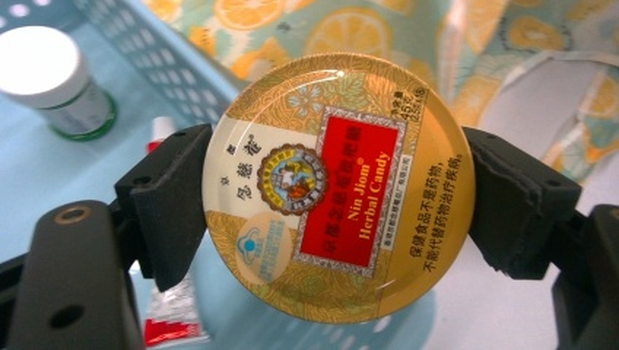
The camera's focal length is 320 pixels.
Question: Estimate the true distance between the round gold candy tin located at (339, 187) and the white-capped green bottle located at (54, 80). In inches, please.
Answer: Around 6.3 inches, point to point.

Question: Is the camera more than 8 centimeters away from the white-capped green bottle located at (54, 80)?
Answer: yes

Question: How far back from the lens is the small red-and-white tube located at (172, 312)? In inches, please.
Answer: I'd say 6.3 inches.

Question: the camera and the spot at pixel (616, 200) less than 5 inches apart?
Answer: no

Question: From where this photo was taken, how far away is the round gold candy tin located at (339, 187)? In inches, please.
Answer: 2.9 inches.

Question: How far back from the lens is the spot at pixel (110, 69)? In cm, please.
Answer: The spot at pixel (110, 69) sits about 21.6 centimeters away.

